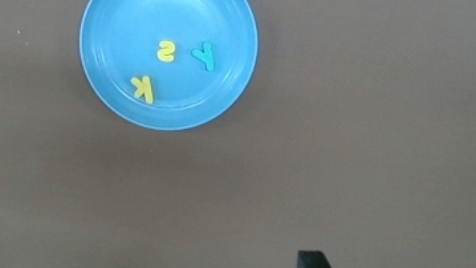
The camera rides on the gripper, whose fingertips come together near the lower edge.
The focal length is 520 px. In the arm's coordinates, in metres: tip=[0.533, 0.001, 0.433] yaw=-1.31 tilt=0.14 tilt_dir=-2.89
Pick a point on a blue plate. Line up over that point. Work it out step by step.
Blue plate: at (167, 25)
Spot straight below the gripper: (170, 36)
Offset right in the picture ≈ -0.003 m
Offset up in the picture ≈ 0.012 m
Picture right, in the arm's axes = (cos(yaw), sin(yaw)) = (cos(-1.31), sin(-1.31)) = (0.258, -0.966)
Picture up, in the arm's axes = (-sin(yaw), cos(yaw)) = (0.966, 0.258)
Move = offset right × picture right + offset up × picture up = -0.003 × (0.258, -0.966) + 0.012 × (0.966, 0.258) = (0.011, 0.006) m
Target = tip + move = (0.533, 0.001) + (0.011, 0.006) = (0.544, 0.007) m
Length of the move = √(0.011² + 0.006²) = 0.013 m
Already lined up (within 0.02 m)? 0.013 < 0.02, so yes
